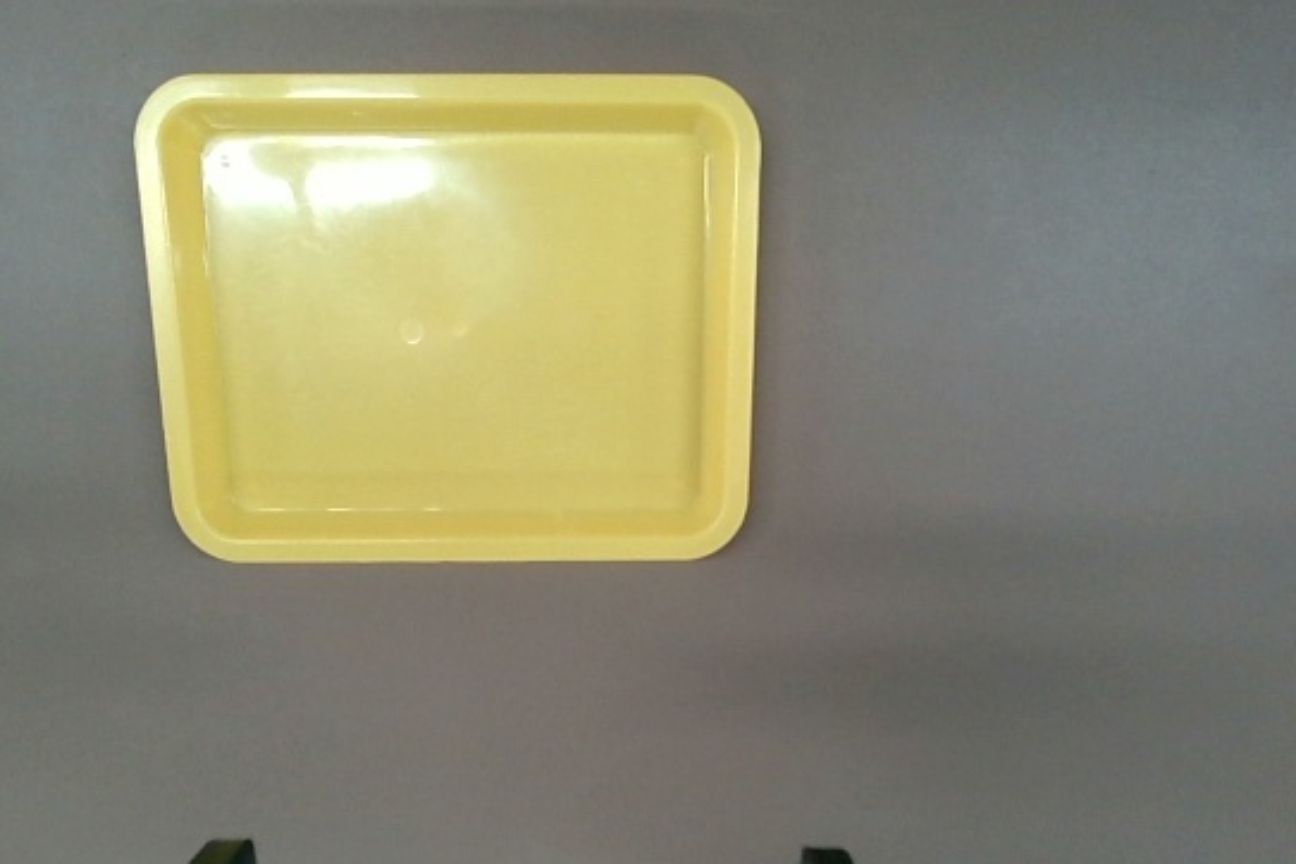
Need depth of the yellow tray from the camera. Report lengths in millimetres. 511 mm
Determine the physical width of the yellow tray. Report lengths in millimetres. 335 mm
